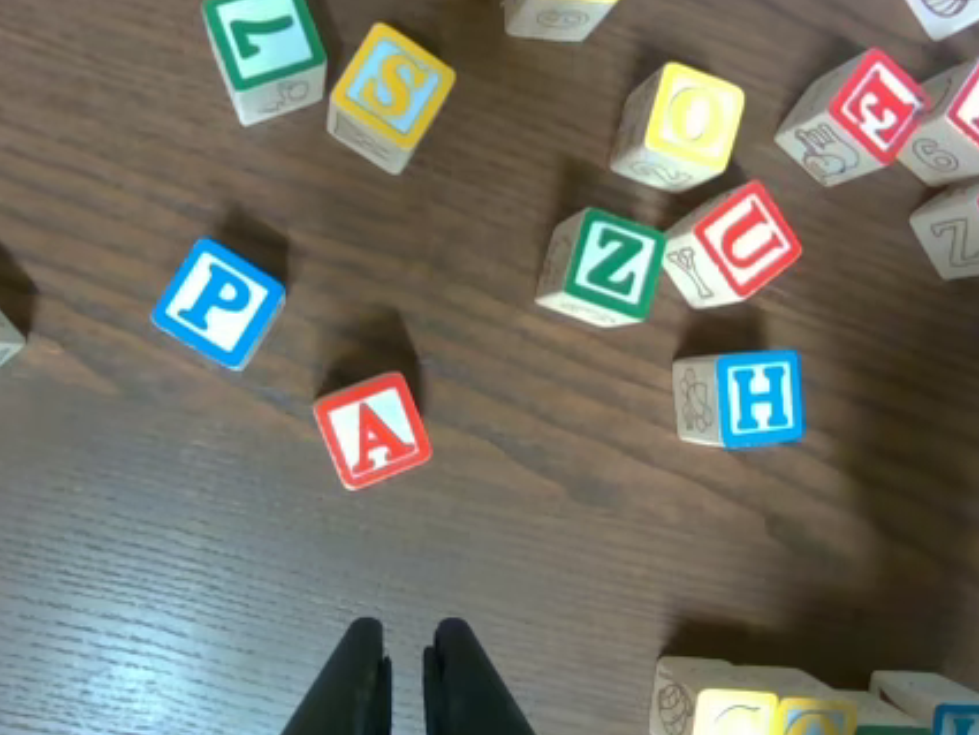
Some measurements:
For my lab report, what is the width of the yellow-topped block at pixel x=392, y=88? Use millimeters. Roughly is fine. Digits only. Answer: 29
